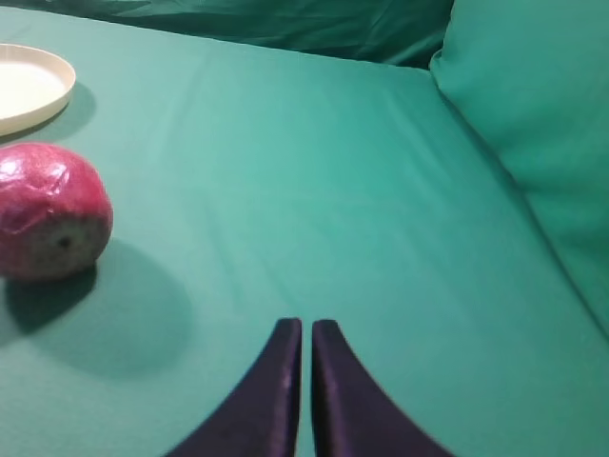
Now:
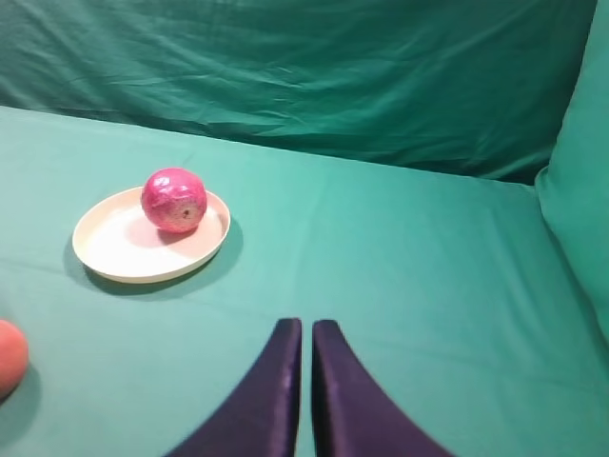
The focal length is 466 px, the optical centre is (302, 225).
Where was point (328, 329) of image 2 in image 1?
on the gripper
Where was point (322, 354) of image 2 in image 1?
on the gripper
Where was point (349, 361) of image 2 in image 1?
on the gripper
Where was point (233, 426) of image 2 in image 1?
on the gripper
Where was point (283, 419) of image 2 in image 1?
on the gripper
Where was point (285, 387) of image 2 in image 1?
on the gripper
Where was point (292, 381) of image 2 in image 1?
on the gripper
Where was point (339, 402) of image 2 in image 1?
on the gripper
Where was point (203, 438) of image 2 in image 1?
on the gripper
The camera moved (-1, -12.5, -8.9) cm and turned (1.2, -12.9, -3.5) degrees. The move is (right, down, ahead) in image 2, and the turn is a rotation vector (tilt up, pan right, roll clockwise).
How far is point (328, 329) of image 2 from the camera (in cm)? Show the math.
Same point in image 1: it moves with the camera, so can't triangulate
Depth ≈ 11.3 cm
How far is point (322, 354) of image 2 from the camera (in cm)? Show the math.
Same point in image 1: it moves with the camera, so can't triangulate
Depth ≈ 9.8 cm
